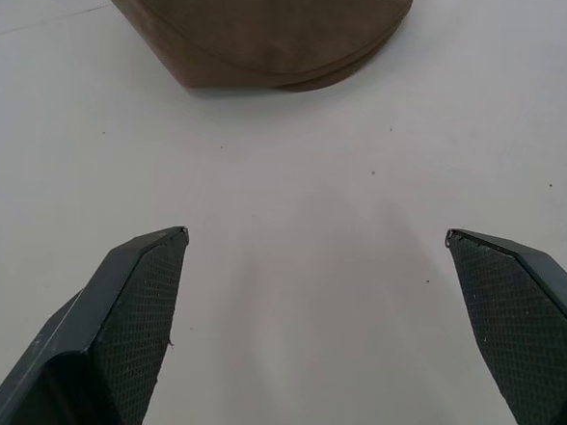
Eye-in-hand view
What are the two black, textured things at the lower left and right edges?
The gripper's fingers
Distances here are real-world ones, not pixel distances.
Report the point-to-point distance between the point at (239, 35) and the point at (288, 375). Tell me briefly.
Roughly 18.5 centimeters in a straight line.
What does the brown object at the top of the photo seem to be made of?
It seems to be made of a soft fabric or suede-like material.
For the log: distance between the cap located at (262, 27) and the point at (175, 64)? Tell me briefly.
About 6.0 centimeters.
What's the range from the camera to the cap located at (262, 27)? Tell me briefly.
Maybe 22.0 centimeters.
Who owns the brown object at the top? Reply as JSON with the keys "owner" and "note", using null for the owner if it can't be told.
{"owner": null, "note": "The photo doesn't show who owns it."}
